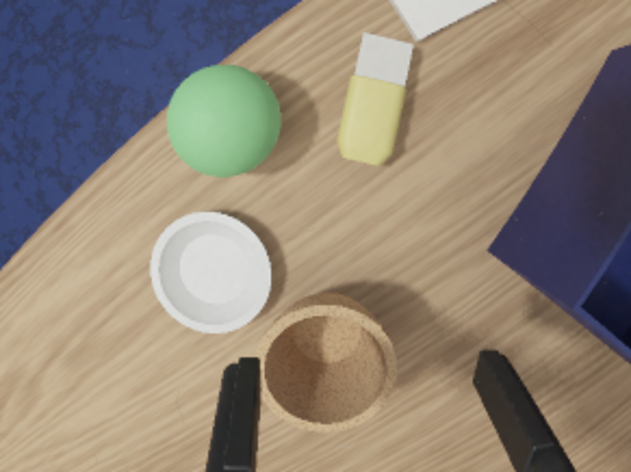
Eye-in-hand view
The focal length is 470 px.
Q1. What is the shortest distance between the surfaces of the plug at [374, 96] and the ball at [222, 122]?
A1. 1 inch

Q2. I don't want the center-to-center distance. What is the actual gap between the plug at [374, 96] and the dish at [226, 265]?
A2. 2 inches

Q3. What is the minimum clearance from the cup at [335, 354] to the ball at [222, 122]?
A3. 2 inches

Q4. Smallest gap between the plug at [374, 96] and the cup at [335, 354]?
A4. 2 inches

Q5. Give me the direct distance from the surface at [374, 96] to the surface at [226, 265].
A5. 4 inches

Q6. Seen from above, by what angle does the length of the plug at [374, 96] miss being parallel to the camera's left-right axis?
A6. 78 degrees

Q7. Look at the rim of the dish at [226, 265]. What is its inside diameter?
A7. 2 inches

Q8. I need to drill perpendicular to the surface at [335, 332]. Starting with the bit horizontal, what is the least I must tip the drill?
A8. 90 degrees

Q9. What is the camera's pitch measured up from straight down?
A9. 10 degrees

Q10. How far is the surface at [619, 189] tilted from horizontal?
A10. 90 degrees

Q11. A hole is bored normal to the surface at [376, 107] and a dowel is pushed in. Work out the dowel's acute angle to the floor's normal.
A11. 0 degrees

